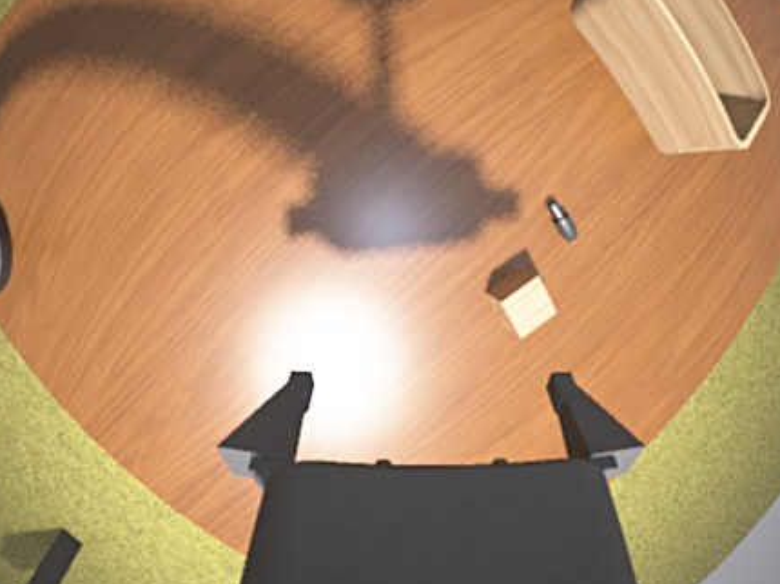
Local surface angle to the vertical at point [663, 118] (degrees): 0
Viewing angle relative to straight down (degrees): 14
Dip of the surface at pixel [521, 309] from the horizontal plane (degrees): 0
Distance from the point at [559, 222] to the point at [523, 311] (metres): 0.076
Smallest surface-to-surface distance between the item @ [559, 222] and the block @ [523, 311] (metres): 0.043
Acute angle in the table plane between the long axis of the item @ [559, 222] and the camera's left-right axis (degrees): 51
